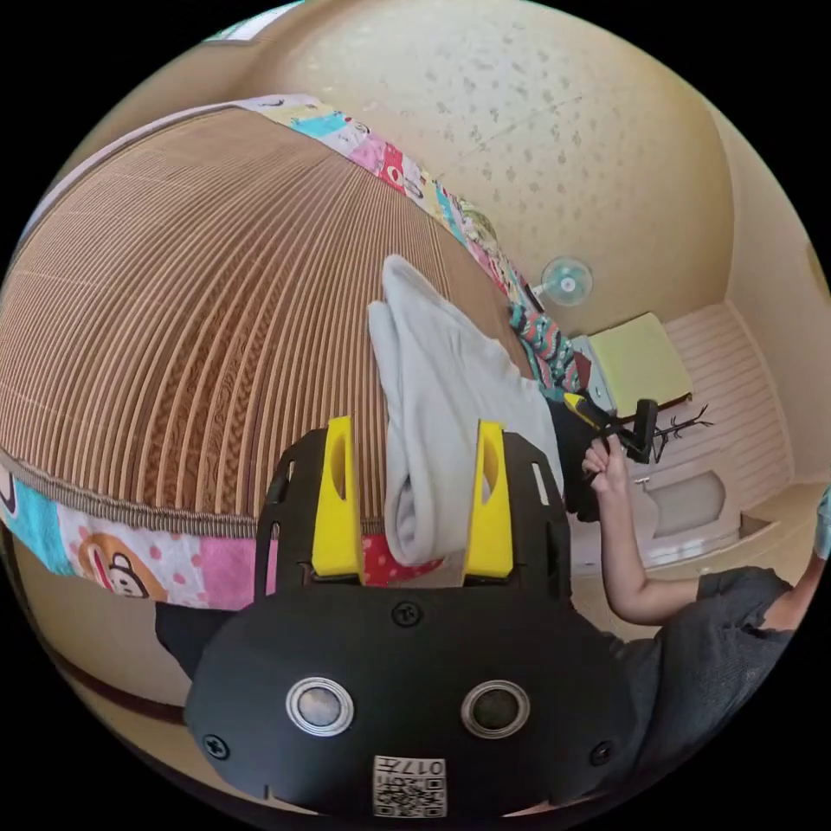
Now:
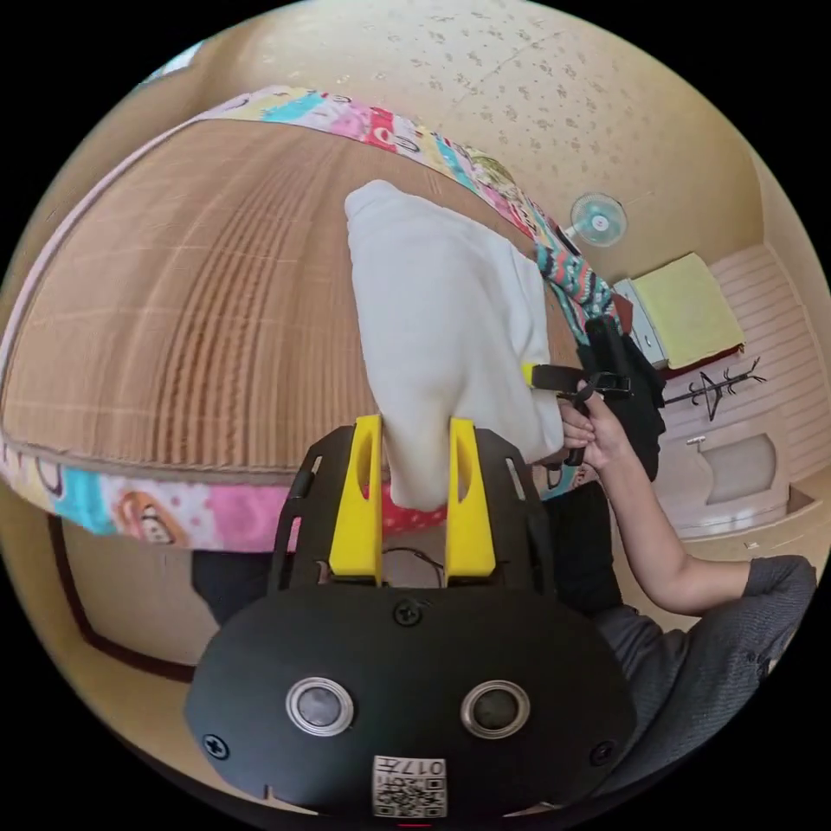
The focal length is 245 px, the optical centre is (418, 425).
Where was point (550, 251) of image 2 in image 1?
[523, 309]
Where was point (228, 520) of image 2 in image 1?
[220, 578]
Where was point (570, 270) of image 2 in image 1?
[539, 329]
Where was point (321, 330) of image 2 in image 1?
[335, 368]
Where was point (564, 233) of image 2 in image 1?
[532, 291]
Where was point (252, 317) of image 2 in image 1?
[263, 339]
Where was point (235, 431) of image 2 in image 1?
[237, 474]
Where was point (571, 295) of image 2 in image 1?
[538, 352]
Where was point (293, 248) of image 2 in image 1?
[310, 272]
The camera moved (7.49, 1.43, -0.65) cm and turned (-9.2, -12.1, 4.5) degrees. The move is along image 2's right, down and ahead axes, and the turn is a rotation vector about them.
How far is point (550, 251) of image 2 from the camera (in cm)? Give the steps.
Same point in image 1: (523, 309)
Lens distortion: too large to triangulate
Estimated depth ≈ 74.2 cm
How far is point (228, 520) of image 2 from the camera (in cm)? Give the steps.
Same point in image 1: (220, 578)
Lens distortion: too large to triangulate
Estimated depth ≈ 18.9 cm
